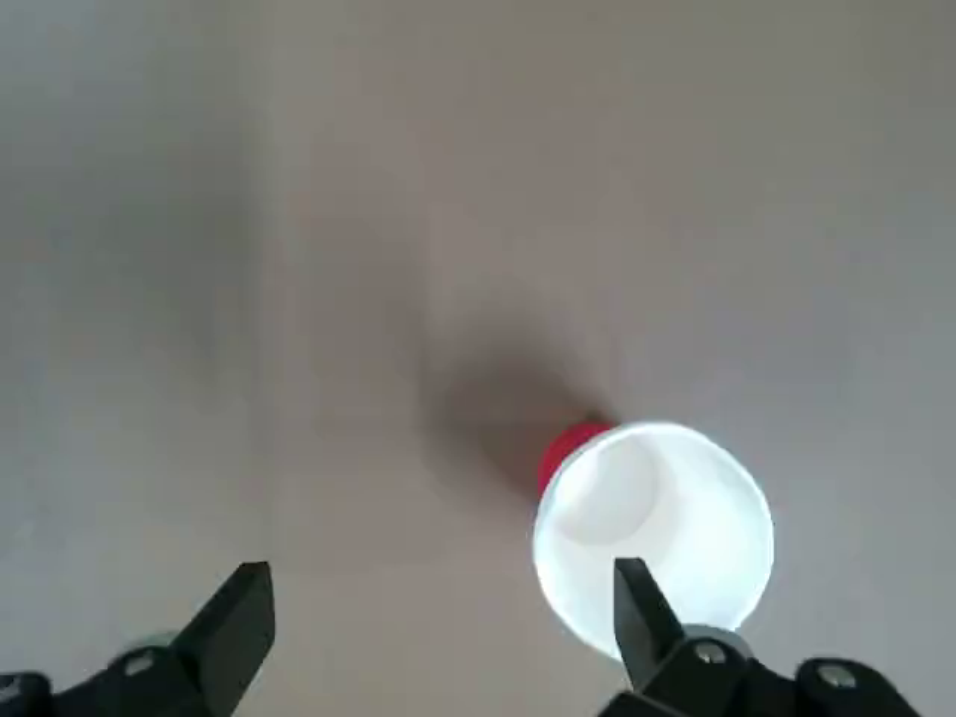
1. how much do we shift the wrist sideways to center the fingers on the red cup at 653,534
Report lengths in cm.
Right 8 cm.
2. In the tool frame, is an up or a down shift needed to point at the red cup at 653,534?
Down.
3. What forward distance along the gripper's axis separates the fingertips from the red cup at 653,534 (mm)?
87 mm.
